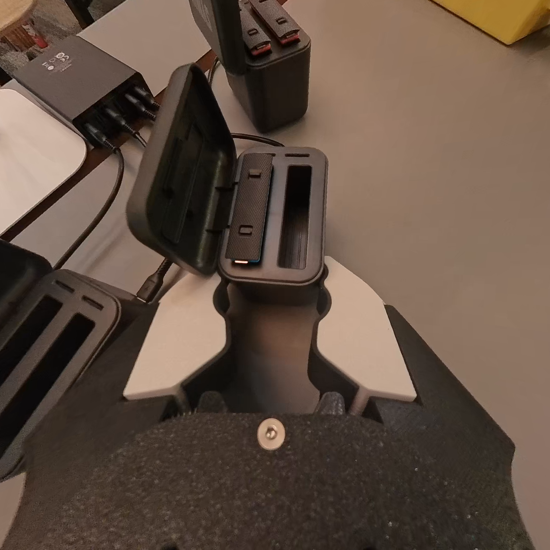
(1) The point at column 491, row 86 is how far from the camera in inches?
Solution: 7.4 inches.
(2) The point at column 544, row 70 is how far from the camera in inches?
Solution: 7.4 inches.
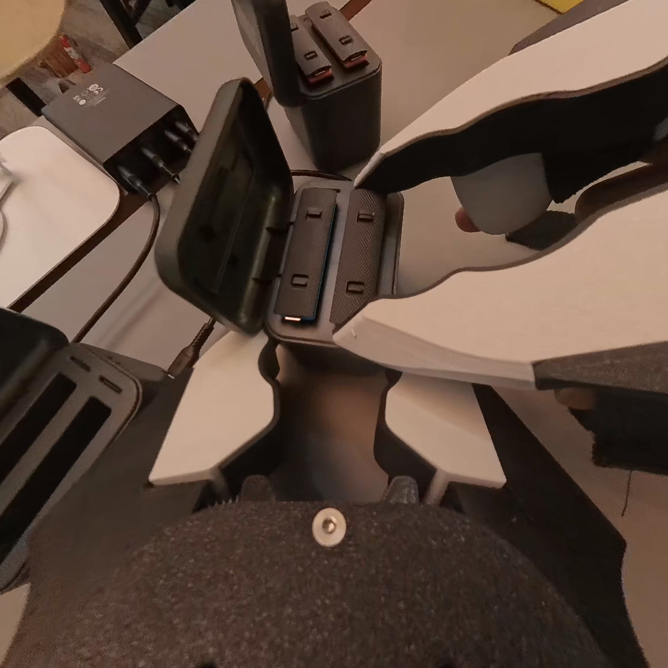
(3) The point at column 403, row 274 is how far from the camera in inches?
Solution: 6.3 inches.
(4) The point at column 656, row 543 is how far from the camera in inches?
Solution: 4.2 inches.
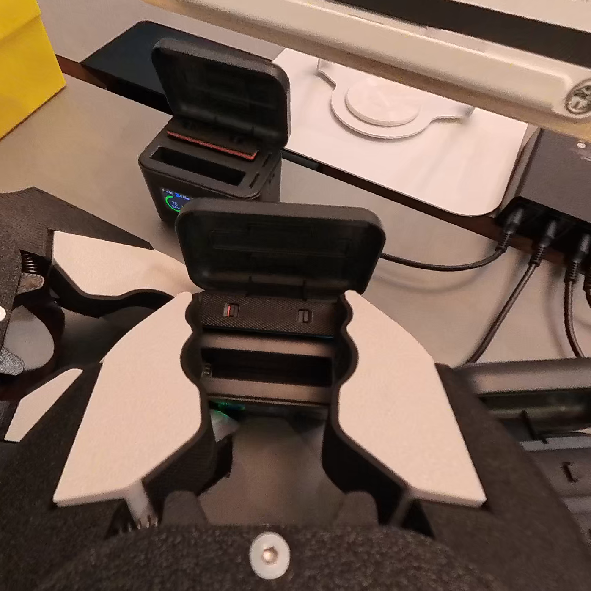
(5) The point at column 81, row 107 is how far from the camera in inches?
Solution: 11.4 inches.
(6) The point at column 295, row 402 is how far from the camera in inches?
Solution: 5.0 inches.
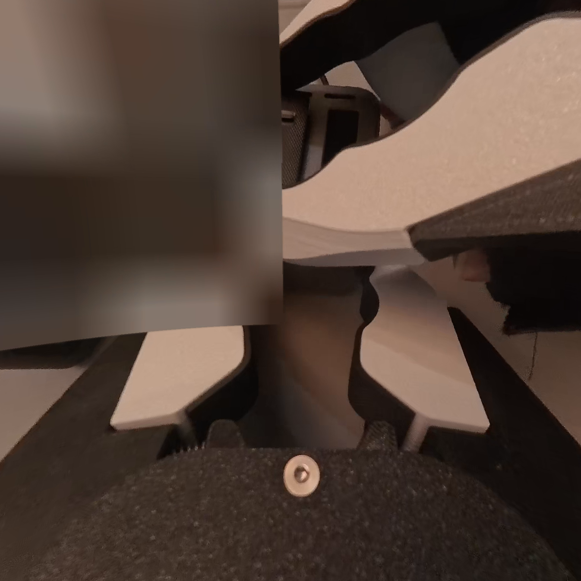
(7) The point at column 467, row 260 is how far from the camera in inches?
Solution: 2.6 inches.
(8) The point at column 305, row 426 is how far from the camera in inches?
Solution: 5.2 inches.
